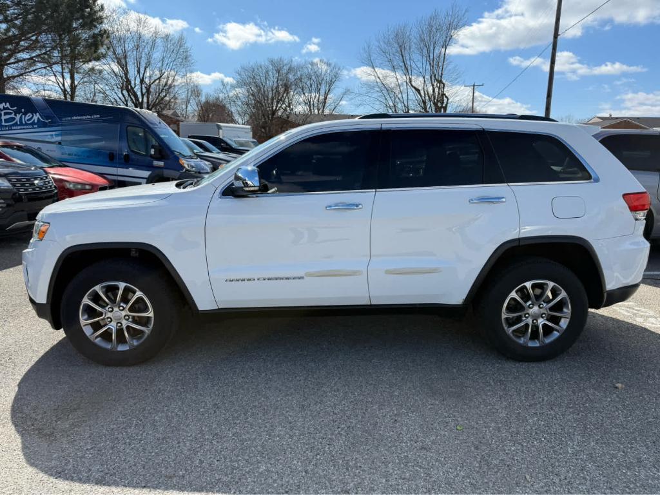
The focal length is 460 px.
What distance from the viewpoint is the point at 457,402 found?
295cm

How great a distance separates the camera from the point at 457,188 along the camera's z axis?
3336mm

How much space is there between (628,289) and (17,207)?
7.98 metres

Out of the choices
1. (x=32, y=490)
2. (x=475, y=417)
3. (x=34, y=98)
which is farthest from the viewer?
(x=34, y=98)

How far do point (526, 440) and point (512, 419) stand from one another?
21 centimetres

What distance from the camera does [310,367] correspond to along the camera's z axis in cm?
344

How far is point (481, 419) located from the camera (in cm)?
275

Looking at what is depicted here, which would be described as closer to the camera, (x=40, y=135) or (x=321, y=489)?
(x=321, y=489)

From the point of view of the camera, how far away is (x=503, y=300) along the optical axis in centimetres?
337

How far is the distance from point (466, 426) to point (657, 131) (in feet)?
20.9

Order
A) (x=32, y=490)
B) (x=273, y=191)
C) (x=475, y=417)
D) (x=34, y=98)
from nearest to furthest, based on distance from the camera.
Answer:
(x=32, y=490) < (x=475, y=417) < (x=273, y=191) < (x=34, y=98)

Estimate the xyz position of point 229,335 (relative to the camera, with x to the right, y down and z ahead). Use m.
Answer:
(-0.90, 0.78, 4.07)

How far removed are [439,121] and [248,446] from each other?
263cm

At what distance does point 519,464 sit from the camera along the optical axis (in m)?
2.36

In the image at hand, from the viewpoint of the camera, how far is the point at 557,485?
87.0 inches

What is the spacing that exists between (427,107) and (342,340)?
32.4 metres

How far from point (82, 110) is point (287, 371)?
9.72 metres

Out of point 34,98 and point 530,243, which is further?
point 34,98

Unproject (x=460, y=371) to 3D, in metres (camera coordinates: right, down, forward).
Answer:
(0.96, 0.91, 3.36)

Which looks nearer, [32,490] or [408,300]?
[32,490]

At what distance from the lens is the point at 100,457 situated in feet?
7.93

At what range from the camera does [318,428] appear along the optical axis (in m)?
2.67

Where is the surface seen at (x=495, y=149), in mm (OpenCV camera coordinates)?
(1248, -734, 3438)
